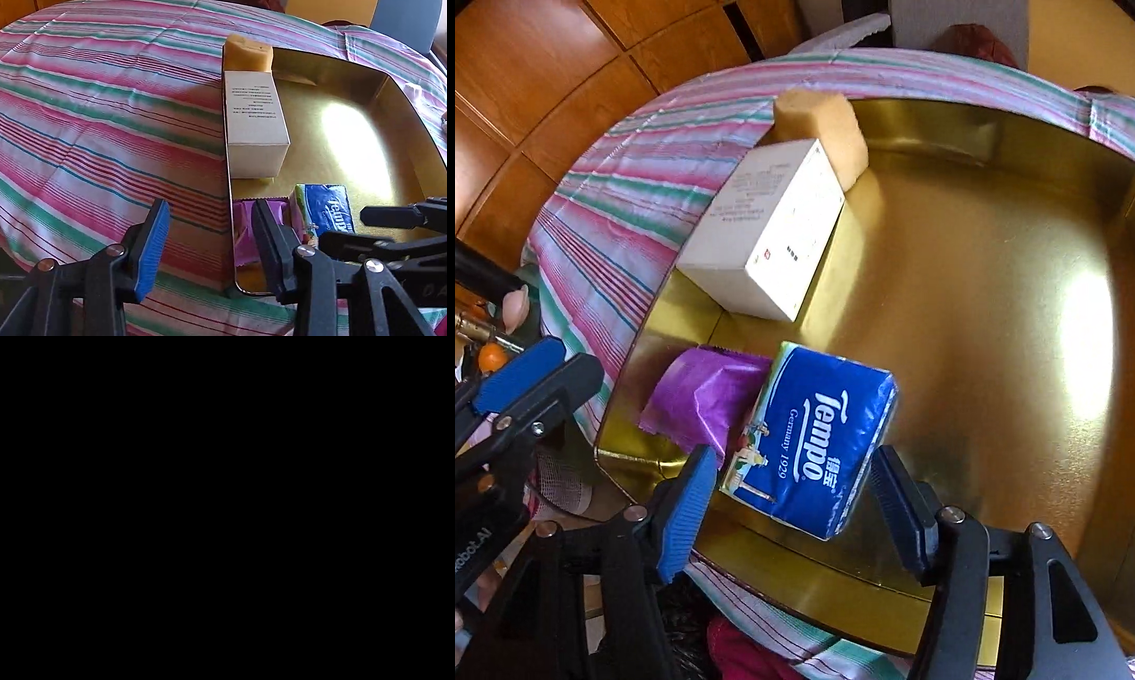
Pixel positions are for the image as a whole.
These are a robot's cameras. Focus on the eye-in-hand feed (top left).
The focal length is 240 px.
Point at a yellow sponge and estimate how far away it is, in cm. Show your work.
Pixel: (248, 56)
Opposite edges: (223, 52), (273, 53)
Size in pixels = sqrt((273 - 223)^2 + (53 - 52)^2) = 50 px
Physical size ≈ 5.6 cm
Depth = focal length * physical size / size in pixels = 240 * 5.6 / 50 = 26.9 cm
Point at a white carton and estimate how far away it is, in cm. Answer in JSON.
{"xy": [254, 122], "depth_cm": 19.5}
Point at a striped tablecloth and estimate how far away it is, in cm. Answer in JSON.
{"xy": [78, 87], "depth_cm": 29.3}
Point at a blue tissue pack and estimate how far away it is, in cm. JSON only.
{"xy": [327, 208], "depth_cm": 17.5}
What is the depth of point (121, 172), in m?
0.217
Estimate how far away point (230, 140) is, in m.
0.182
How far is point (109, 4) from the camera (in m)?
0.489
